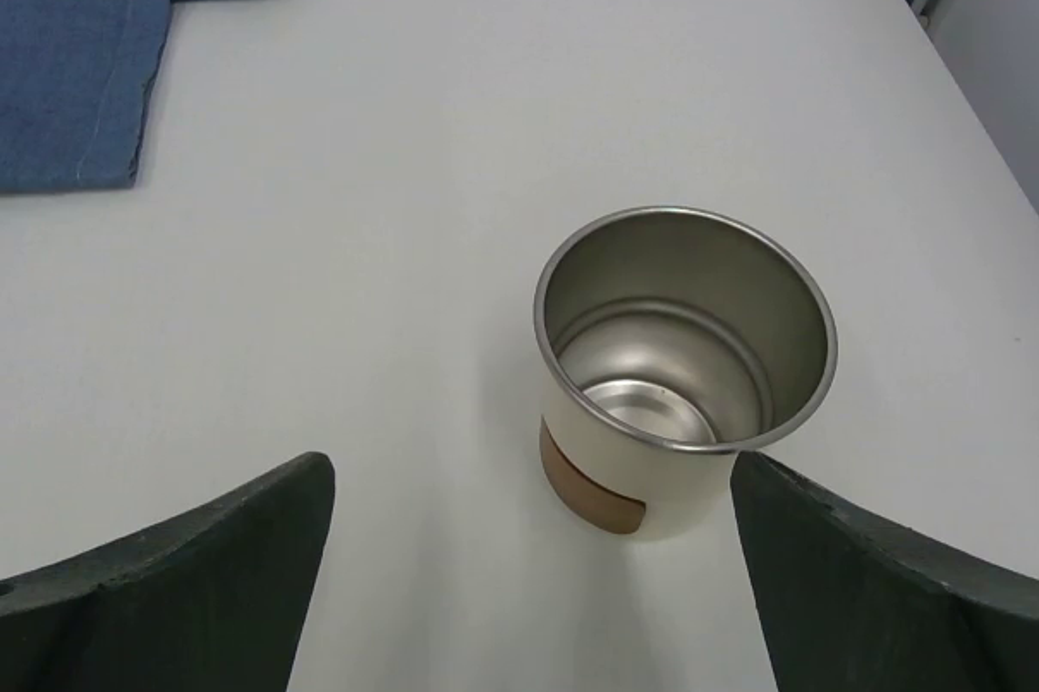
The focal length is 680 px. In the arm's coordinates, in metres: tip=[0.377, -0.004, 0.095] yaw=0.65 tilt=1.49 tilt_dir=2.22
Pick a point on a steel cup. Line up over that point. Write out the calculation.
Steel cup: at (687, 373)
Going straight down, the gripper lands at: (524, 584)
Offset right in the picture ≈ 0.056 m
Offset up in the picture ≈ 0.068 m
Picture right, in the arm's axes = (cos(yaw), sin(yaw)) = (cos(0.65), sin(0.65)) = (0.796, 0.605)
Picture up, in the arm's axes = (-sin(yaw), cos(yaw)) = (-0.605, 0.796)
Move = offset right × picture right + offset up × picture up = 0.056 × (0.796, 0.605) + 0.068 × (-0.605, 0.796) = (0.003, 0.088) m
Goal = tip + move = (0.377, -0.004) + (0.003, 0.088) = (0.380, 0.084) m
Length of the move = √(0.003² + 0.088²) = 0.088 m
Already lined up (within 0.02 m)? 0.088 ≥ 0.02, so no
